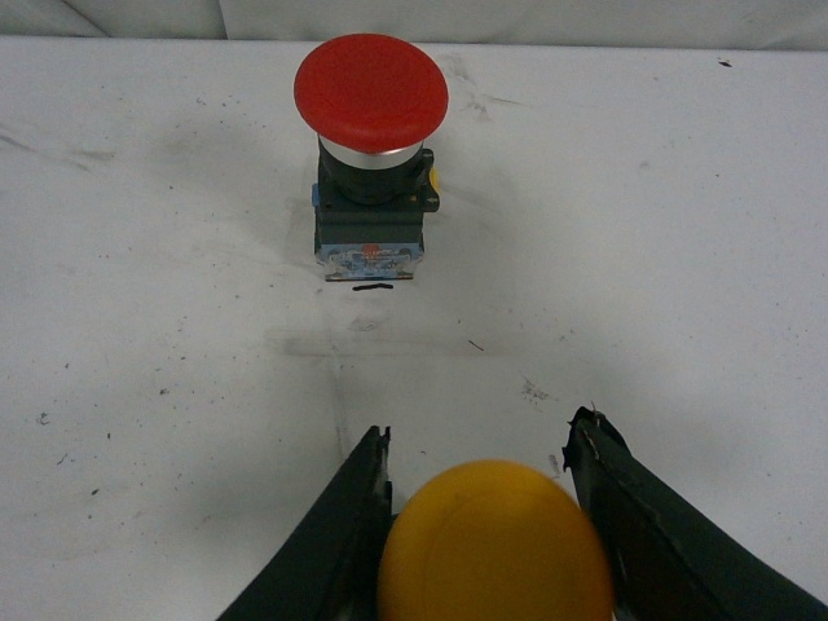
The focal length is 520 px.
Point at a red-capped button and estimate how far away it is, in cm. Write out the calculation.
Position in the image: (369, 91)
Opposite edges: (294, 93), (446, 93)
Span in pixels = 446 − 294 = 152 px
Actual span ≈ 3.8 cm
Depth = focal length × actual span ÷ span in pixels = 520 × 3.8 ÷ 152 = 13.0 cm
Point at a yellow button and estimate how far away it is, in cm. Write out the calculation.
Position in the image: (489, 544)
Opposite edges: (387, 540), (599, 540)
Span in pixels = 599 − 387 = 212 px
Actual span ≈ 3.2 cm
Depth = focal length × actual span ÷ span in pixels = 520 × 3.2 ÷ 212 = 7.8 cm
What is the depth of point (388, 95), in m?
0.129
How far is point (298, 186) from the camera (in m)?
0.204
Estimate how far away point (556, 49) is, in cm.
25.5
